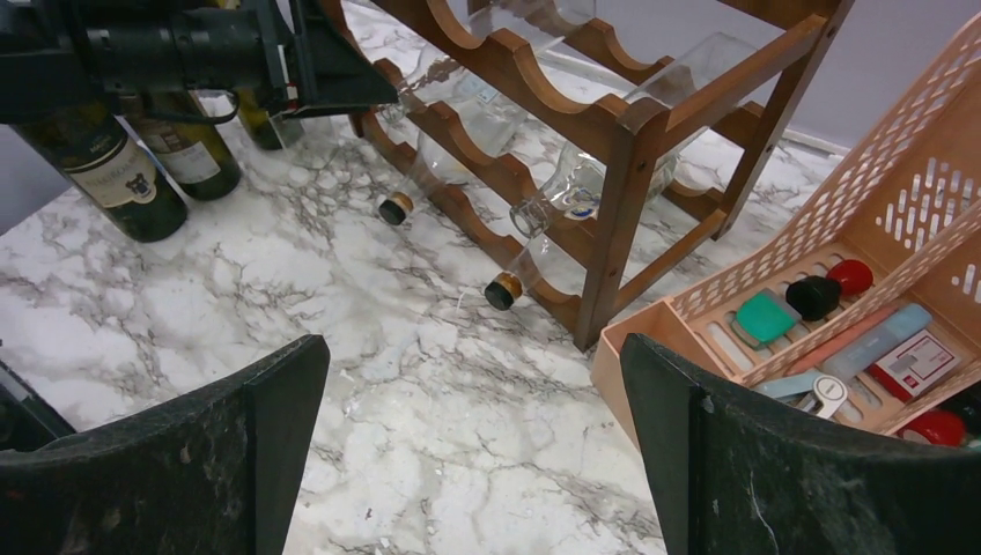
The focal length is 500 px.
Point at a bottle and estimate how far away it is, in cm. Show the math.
Location: (83, 141)
Endpoints: (82, 191), (131, 139)
Apparent span = sqrt((131 - 82)^2 + (191 - 139)^2) = 71 px
True span ≈ 7.1 cm
Depth = focal length * true span / apparent span = 500 * 7.1 / 71 = 50.0 cm
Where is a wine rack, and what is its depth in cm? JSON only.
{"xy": [625, 132], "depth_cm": 26.6}
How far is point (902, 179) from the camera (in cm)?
44.5
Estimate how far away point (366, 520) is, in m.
0.407
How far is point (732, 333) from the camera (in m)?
0.479
